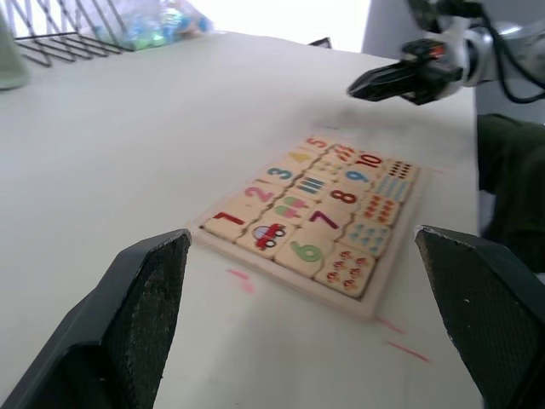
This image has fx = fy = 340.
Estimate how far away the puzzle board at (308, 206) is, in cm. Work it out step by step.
True size ≈ 12.3 cm
Edges: (251, 181), (399, 246)
Size in the image = √((399 - 251)² + (246 - 181)²) = 162 px
Depth = focal length · true size / size in the image = 340 · 12.3 / 162 = 25.8 cm
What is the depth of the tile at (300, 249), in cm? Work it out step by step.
True size ≈ 2.7 cm
Edges: (285, 243), (323, 260)
Size in the image = √((323 - 285)² + (260 - 243)²) = 42 px
Depth = focal length · true size / size in the image = 340 · 2.7 / 42 = 21.9 cm
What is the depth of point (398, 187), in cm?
28.9
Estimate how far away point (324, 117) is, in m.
0.42
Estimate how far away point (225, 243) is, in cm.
21.7
